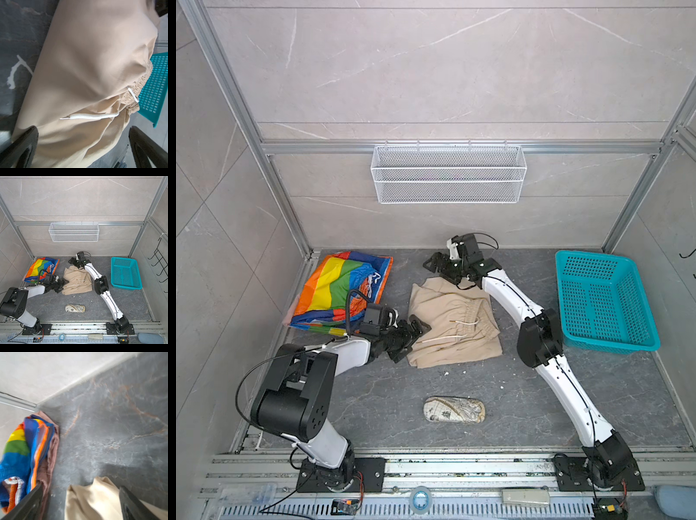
Tool tip moves 0.06 m along its heading. Still short of the rainbow-striped cloth shorts near (x=17, y=450) afterwards?
yes
So is the rainbow-striped cloth shorts near (x=17, y=450) left of the fingers, or right of them? Tell me briefly.
Left, I think.
